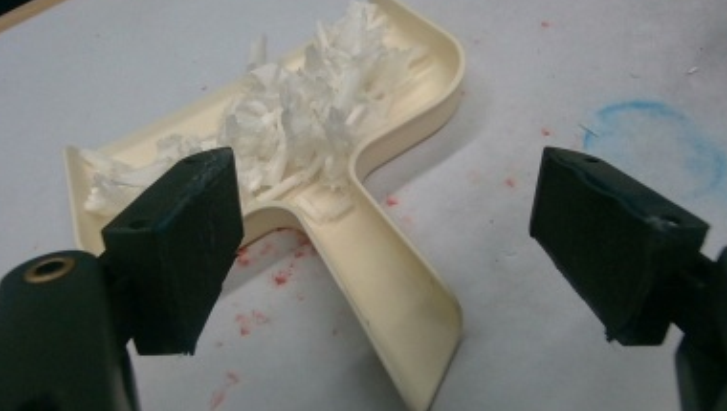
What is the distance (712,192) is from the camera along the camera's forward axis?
14.0 centimetres

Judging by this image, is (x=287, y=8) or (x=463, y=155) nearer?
(x=463, y=155)

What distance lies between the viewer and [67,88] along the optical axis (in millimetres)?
252

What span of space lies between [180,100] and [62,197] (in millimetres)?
75

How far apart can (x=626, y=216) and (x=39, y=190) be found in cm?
24.7

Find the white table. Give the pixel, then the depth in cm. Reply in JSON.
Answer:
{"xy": [630, 58], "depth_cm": 17.9}

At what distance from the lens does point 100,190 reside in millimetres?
172

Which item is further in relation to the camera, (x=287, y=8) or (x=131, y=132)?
(x=287, y=8)

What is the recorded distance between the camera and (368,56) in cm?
17.7

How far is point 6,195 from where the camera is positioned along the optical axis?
208mm

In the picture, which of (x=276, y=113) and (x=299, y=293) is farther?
(x=276, y=113)

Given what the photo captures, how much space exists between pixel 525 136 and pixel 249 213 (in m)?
0.113

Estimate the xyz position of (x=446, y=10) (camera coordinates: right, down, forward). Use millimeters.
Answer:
(45, -106, 223)

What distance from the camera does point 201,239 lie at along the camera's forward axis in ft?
0.276

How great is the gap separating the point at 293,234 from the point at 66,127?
164 mm

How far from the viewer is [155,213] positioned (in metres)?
0.073

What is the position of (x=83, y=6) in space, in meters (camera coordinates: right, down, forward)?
(-0.214, -0.152, 0.313)

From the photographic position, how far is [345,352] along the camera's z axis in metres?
0.133

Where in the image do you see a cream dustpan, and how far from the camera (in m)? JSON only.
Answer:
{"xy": [381, 259], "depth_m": 0.149}

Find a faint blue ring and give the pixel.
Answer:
(662, 151)
